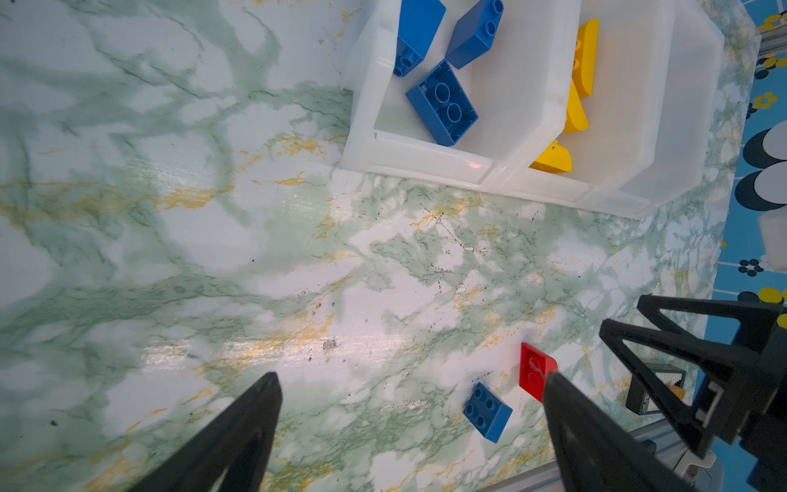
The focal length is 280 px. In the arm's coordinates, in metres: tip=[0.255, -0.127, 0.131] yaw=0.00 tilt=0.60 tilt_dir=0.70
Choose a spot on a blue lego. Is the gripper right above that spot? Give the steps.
Blue lego: pixel (438, 98)
Going straight down, the gripper lands at: (329, 287)
Gap right in the picture ≈ 0.082 m
Gap up in the picture ≈ 0.133 m
Picture right, in the arm's axes = (cos(yaw), sin(yaw)) = (cos(0.00), sin(0.00)) = (1.000, 0.000)
Picture up, in the arm's axes = (-sin(yaw), cos(yaw)) = (0.000, 1.000)
Move = gap right × picture right + gap up × picture up = 0.082 × (1.000, 0.000) + 0.133 × (0.000, 1.000) = (0.082, 0.133) m
New position = tip + move = (0.255, -0.127) + (0.082, 0.133) = (0.337, 0.006) m
Length of the move = √(0.082² + 0.133²) = 0.156 m
Lined up (within 0.02 m)? 0.156 ≥ 0.02, so no
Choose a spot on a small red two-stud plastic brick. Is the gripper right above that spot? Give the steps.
Small red two-stud plastic brick: pixel (537, 364)
Going straight down, the gripper lands at: (329, 287)
Gap right in the picture ≈ 0.203 m
Gap up in the picture ≈ -0.099 m
Picture right, in the arm's axes = (cos(yaw), sin(yaw)) = (cos(0.00), sin(0.00)) = (1.000, 0.000)
Picture up, in the arm's axes = (-sin(yaw), cos(yaw)) = (0.000, 1.000)
Move = gap right × picture right + gap up × picture up = 0.203 × (1.000, 0.000) + (-0.099) × (0.000, 1.000) = (0.203, -0.099) m
New position = tip + move = (0.255, -0.127) + (0.203, -0.099) = (0.458, -0.226) m
Length of the move = √(0.203² + (-0.099)²) = 0.226 m
Lined up (within 0.02 m)? 0.226 ≥ 0.02, so no
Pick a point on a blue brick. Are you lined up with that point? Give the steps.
Blue brick: pixel (474, 31)
Going straight down, the gripper lands at: (329, 287)
Gap right in the picture ≈ 0.093 m
Gap up in the picture ≈ 0.168 m
Picture right, in the arm's axes = (cos(yaw), sin(yaw)) = (cos(0.00), sin(0.00)) = (1.000, 0.000)
Picture up, in the arm's axes = (-sin(yaw), cos(yaw)) = (0.000, 1.000)
Move = gap right × picture right + gap up × picture up = 0.093 × (1.000, 0.000) + 0.168 × (0.000, 1.000) = (0.093, 0.168) m
New position = tip + move = (0.255, -0.127) + (0.093, 0.168) = (0.348, 0.041) m
Length of the move = √(0.093² + 0.168²) = 0.192 m
Lined up (within 0.02 m)? 0.192 ≥ 0.02, so no
